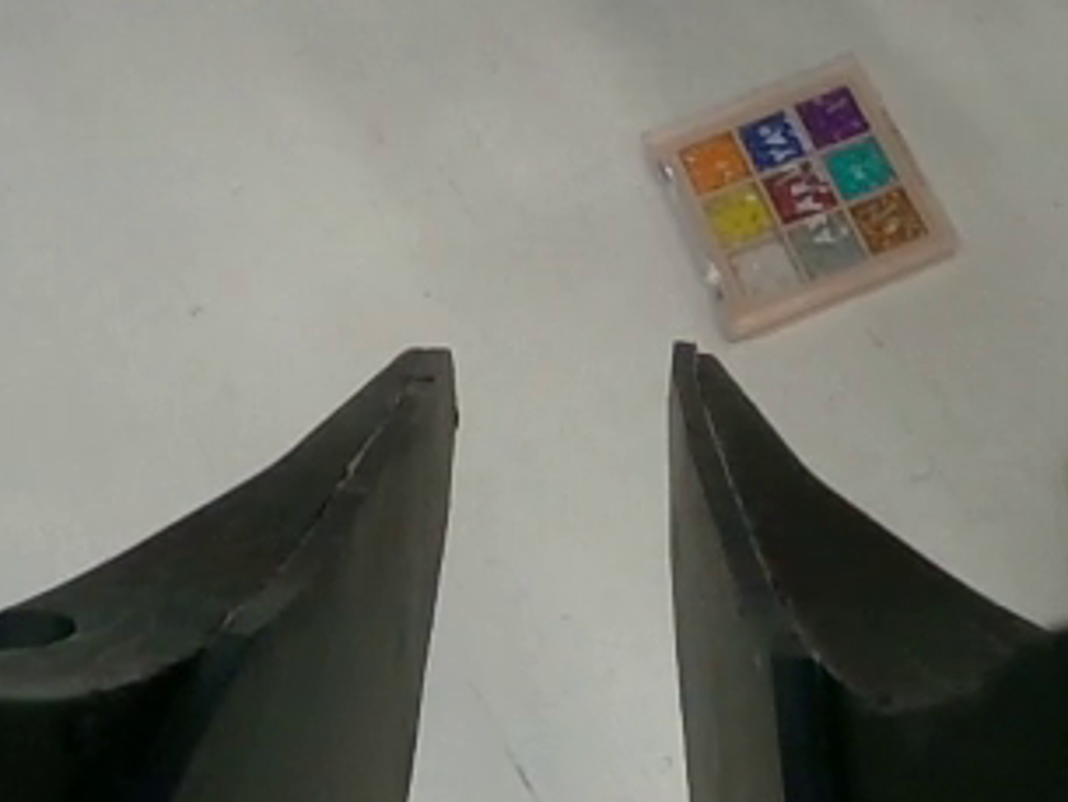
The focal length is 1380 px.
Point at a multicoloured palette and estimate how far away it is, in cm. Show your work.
Pixel: (800, 197)
Edges: (690, 244), (909, 151)
Span in pixels = √((909 − 690)² + (244 − 151)²) = 238 px
Actual span ≈ 7.1 cm
Distance = focal length × actual span / span in pixels = 1380 × 7.1 / 238 = 41.2 cm
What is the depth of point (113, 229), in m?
0.44
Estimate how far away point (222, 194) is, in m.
0.44
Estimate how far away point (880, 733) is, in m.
0.04
